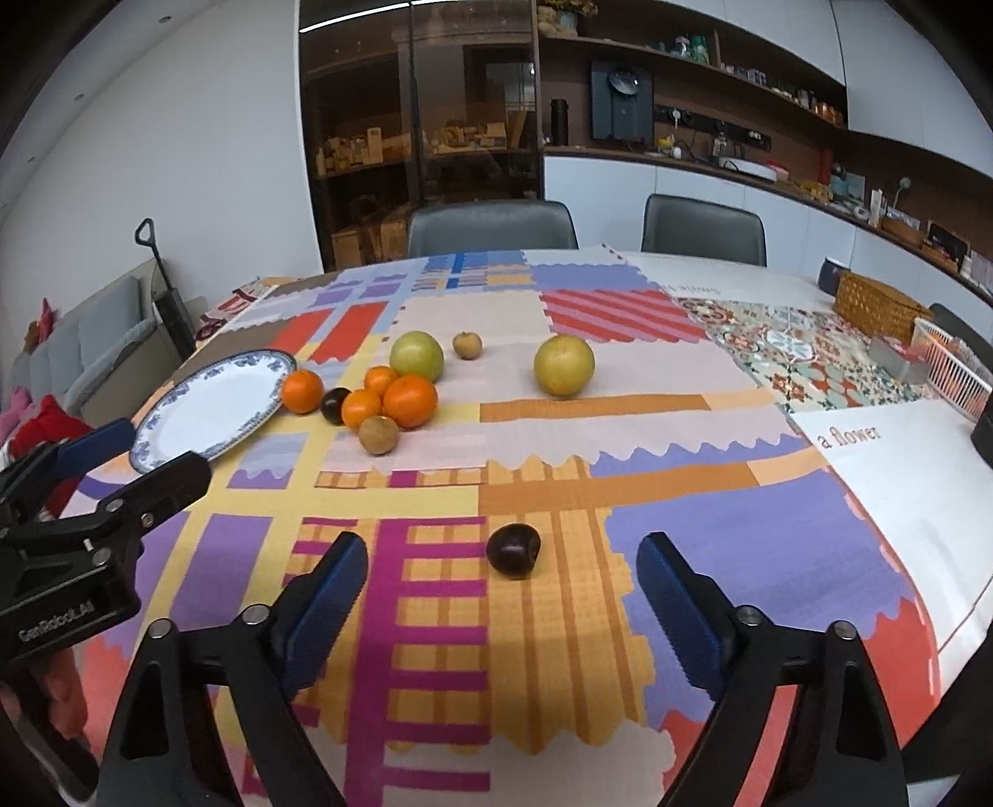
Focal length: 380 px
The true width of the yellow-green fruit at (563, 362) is 1.9 inches.
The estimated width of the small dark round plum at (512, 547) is 1.0 inches.
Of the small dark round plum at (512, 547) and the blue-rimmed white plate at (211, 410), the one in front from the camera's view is the small dark round plum.
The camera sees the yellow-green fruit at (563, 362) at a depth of 11.2 inches.
